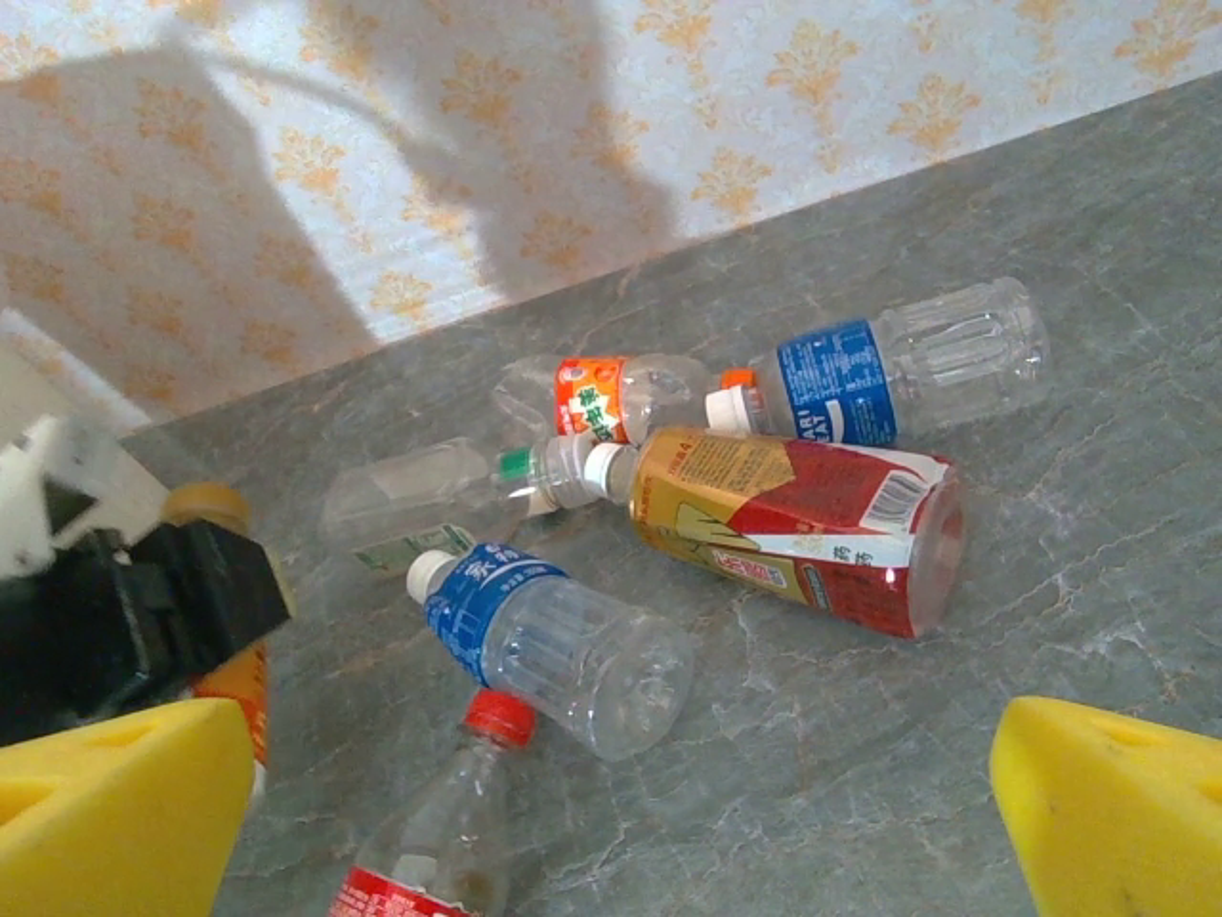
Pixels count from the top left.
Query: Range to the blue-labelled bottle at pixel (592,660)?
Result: Approx. 29.8 centimeters.
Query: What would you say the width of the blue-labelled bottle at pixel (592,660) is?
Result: Approx. 5.4 centimeters.
